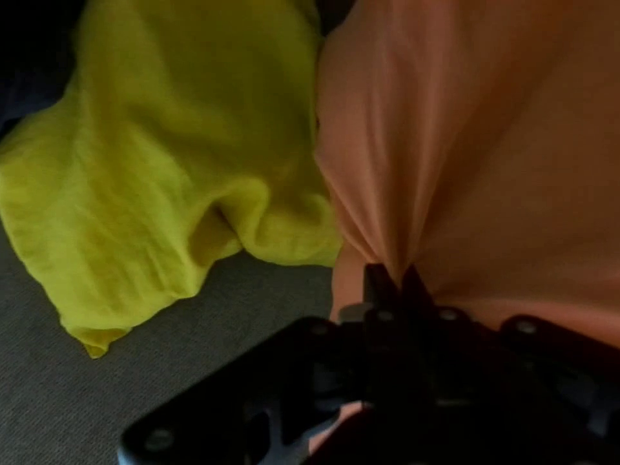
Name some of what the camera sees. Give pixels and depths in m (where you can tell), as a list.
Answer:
- orange throw pillow (549,161): 0.194 m
- yellow throw pillow (163,161)

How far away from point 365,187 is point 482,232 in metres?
0.049

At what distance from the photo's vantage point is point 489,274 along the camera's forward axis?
18.6 centimetres

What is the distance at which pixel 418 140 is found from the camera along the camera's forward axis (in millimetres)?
186

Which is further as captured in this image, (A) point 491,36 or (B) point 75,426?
(B) point 75,426

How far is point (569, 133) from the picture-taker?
0.197m

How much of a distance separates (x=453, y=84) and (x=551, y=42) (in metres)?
0.050

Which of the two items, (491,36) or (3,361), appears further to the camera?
(3,361)

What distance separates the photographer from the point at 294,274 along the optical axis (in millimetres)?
476

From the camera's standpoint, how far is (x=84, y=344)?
1.302ft

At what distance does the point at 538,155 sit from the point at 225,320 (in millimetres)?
315

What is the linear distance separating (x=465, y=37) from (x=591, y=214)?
0.087 m

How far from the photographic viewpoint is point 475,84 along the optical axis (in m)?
0.188

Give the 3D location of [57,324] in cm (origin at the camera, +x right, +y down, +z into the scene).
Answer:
(-21.7, 7.9, 40.6)

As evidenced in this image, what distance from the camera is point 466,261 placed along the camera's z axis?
7.34 inches

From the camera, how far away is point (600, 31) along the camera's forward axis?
200 millimetres

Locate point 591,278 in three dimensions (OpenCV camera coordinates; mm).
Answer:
(113, 18, 190)
